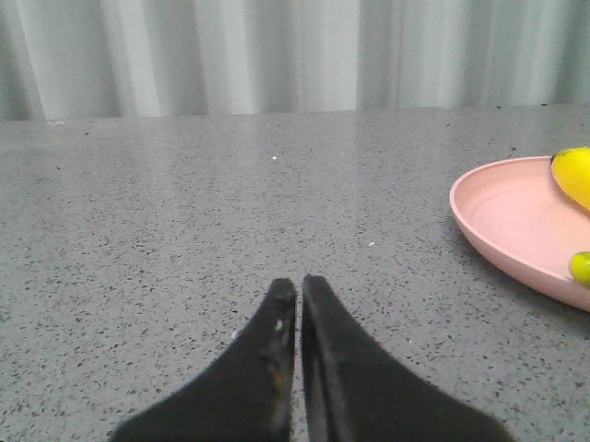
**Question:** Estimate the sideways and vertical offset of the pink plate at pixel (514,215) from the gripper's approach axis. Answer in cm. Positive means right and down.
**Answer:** 16.4, 5.5

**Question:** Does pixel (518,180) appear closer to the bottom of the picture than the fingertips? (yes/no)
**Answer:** no

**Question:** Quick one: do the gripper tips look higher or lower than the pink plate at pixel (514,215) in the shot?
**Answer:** lower

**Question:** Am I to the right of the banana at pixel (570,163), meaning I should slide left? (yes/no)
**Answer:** no

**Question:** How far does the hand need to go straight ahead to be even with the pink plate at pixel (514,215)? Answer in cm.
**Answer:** 21.1

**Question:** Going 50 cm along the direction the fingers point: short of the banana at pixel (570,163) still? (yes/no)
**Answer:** no

